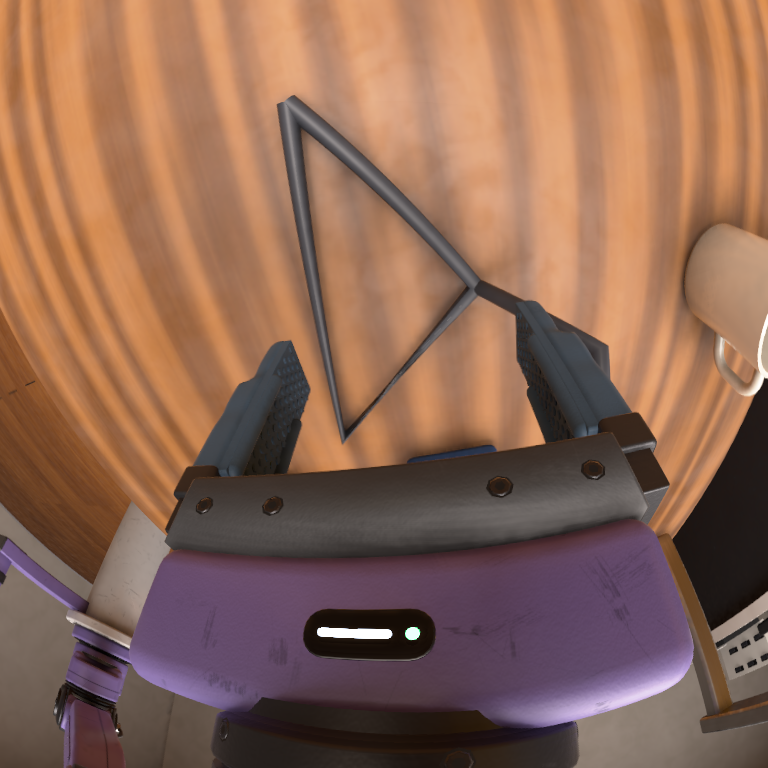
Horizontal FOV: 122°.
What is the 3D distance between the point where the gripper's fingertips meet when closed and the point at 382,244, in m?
0.086

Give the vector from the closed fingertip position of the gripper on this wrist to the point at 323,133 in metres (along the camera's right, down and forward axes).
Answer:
(-0.041, -0.116, 0.003)

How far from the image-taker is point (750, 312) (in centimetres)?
13.8

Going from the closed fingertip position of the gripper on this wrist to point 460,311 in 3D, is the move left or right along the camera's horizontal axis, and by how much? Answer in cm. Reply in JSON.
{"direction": "right", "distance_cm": 3.8}

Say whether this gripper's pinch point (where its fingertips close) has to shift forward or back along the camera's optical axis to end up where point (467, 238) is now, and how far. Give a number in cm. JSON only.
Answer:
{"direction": "forward", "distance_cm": 4.8}

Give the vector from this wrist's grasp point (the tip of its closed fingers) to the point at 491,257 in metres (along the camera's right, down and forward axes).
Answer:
(0.057, -0.063, 0.055)

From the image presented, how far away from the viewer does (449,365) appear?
9.98 inches

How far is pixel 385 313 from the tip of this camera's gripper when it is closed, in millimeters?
84

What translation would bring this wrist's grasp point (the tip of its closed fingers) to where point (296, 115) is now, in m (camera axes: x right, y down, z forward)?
(-0.055, -0.125, -0.004)

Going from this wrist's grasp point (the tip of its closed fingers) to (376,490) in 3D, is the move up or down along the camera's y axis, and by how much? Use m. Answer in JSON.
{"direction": "down", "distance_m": 0.035}

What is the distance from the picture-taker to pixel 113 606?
39.6 centimetres

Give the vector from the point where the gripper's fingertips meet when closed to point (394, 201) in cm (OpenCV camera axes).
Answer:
(-0.4, -8.4, 2.6)

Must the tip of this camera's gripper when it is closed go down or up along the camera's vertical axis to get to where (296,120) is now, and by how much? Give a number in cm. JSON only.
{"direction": "up", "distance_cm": 12.4}

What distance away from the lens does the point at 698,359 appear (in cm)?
24.7

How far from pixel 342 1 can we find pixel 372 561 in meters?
0.245

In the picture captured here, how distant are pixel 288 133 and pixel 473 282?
13.6cm

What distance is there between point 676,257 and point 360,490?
11.15 inches

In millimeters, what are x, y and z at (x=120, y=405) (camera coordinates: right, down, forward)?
(-249, 20, 277)

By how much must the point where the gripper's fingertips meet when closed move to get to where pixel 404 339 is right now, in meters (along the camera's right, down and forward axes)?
(0.005, -0.015, 0.089)

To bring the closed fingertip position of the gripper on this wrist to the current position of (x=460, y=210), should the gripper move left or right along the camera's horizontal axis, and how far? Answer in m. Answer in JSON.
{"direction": "right", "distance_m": 0.036}
